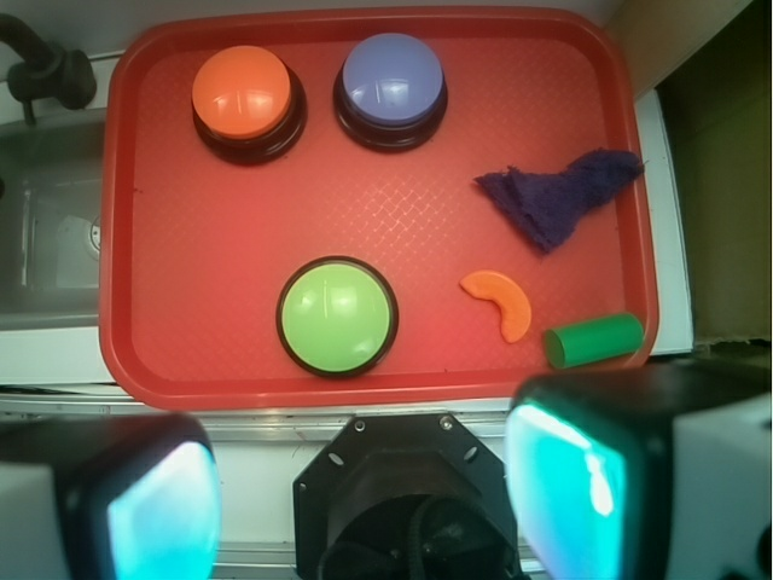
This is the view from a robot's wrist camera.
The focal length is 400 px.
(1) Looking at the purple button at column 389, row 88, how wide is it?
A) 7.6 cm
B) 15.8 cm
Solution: A)
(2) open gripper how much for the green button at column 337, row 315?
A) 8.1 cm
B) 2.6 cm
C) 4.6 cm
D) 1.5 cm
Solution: A)
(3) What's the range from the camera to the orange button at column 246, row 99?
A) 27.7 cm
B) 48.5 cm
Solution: A)
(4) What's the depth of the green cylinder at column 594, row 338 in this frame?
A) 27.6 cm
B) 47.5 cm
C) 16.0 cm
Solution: A)
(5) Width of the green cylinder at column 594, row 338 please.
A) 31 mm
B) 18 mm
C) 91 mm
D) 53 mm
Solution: A)
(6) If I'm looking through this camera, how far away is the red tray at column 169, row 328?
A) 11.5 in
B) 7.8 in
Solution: A)
